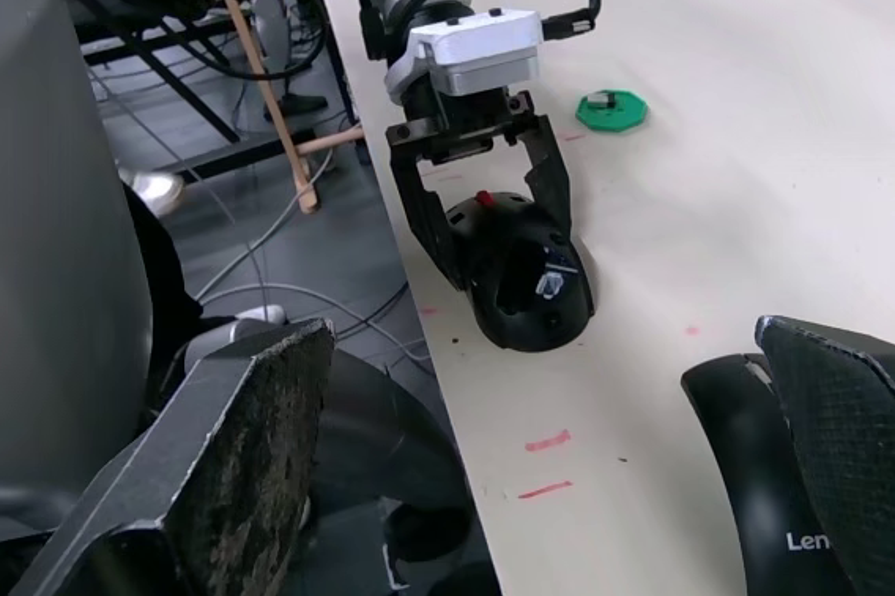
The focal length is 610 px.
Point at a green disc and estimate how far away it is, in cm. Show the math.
Position in the image: (607, 109)
Edge pixels: (577, 111), (646, 111)
Size in pixels = 646 - 577 = 69 px
Actual size ≈ 4.6 cm
Depth = focal length × actual size / size in pixels = 610 × 4.6 / 69 = 40.7 cm
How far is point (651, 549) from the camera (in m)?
0.227
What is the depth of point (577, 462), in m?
0.254
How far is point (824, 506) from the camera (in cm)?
8.5
